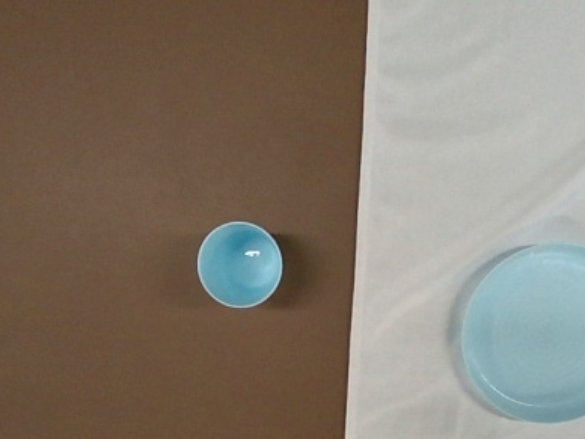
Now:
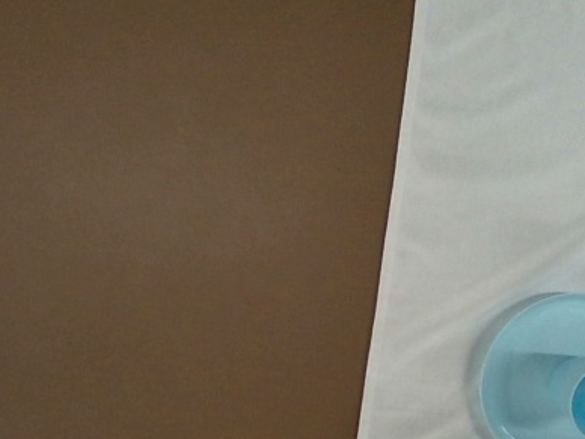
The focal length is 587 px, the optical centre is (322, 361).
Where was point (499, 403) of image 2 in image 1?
[483, 358]
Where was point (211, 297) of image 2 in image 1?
[193, 277]
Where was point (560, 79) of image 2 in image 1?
[517, 33]
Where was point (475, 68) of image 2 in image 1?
[433, 30]
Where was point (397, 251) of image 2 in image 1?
[371, 216]
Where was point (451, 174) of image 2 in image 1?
[418, 136]
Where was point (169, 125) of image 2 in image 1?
[138, 111]
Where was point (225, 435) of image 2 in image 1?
[218, 411]
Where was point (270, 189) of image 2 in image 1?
[242, 165]
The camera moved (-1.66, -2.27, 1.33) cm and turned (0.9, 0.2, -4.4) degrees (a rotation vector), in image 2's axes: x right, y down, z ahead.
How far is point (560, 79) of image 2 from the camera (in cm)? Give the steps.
Same point in image 1: (517, 33)
Lens distortion: small
Corrected for the turn = (517, 33) rotated by (-0.9, -0.2, 4.4) degrees = (537, 61)
Disparity in x = 537 − 560 = -23 px
Pixels from centre = 537 − 322 = 215 px
Depth = (focal length × move right − pixels from centre × move ahead) ÷ disparity = (587 × (-1.66) − 215 × 1.33) ÷ (-23) = (-974.42 − 285.95) ÷ (-23) = -1260.37 ÷ (-23) = 54.8 cm
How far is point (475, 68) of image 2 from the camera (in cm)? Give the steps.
Same point in image 1: (433, 30)
Lens distortion: small
Corrected for the turn = (433, 30) rotated by (-0.9, -0.2, 4.4) degrees = (454, 52)
Disparity in x = 454 − 475 = -21 px
Pixels from centre = 454 − 322 = 132 px
Depth = (focal length × move right − pixels from centre × move ahead) ÷ disparity = (587 × (-1.66) − 132 × 1.33) ÷ (-21) = (-974.42 − 175.56) ÷ (-21) = -1149.98 ÷ (-21) = 54.8 cm
